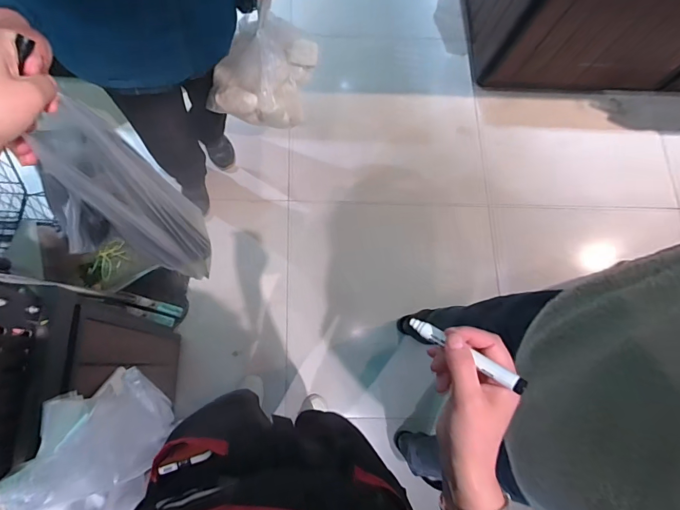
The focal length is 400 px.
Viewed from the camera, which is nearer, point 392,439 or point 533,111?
point 392,439

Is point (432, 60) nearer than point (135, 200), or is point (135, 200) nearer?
point (135, 200)

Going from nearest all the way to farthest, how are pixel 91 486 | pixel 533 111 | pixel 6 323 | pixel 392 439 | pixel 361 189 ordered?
pixel 6 323, pixel 91 486, pixel 392 439, pixel 361 189, pixel 533 111

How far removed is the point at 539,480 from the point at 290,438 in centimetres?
34.3

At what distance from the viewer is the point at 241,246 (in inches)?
59.01

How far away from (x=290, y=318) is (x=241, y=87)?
788mm

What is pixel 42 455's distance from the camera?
540 mm

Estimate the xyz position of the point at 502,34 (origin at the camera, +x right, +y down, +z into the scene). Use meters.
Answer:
(0.603, -0.835, 1.601)

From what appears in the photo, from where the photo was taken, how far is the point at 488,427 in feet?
1.202

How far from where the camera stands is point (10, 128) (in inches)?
10.36

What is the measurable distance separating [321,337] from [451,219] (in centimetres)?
70.0

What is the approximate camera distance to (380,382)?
4.761 feet

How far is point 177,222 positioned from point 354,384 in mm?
1064

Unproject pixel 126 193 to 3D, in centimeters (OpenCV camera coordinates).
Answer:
(-26.3, -7.6, 46.9)

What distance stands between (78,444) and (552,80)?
2046mm

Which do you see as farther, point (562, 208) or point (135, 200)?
point (562, 208)

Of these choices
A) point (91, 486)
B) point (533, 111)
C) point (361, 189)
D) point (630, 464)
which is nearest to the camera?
point (630, 464)

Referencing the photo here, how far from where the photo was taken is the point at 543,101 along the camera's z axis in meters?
1.817

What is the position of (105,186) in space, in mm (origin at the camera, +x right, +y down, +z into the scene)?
(-274, -80, 444)

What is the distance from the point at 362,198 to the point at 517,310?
863mm

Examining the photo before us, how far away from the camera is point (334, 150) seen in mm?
1709

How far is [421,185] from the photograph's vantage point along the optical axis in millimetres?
1678

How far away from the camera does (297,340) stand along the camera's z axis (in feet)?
4.691
